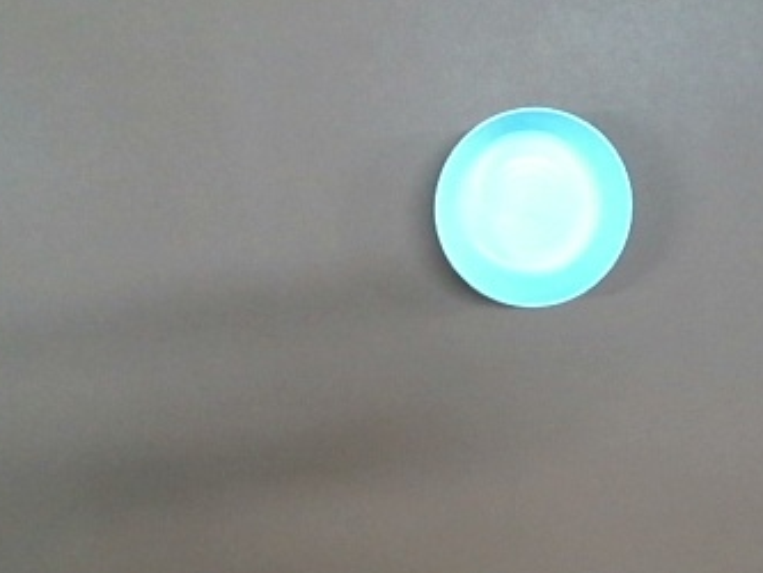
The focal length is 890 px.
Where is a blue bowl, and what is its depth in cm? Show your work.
Pixel: (532, 202)
Opposite edges: (533, 108), (533, 305)
Apparent size = 305 − 108 = 197 px
True size ≈ 12.2 cm
Distance from the camera = focal length × true size / apparent size = 890 × 12.2 / 197 = 55.1 cm
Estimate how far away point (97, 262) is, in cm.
58.1
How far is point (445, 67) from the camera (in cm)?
55.9
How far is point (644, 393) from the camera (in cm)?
60.7
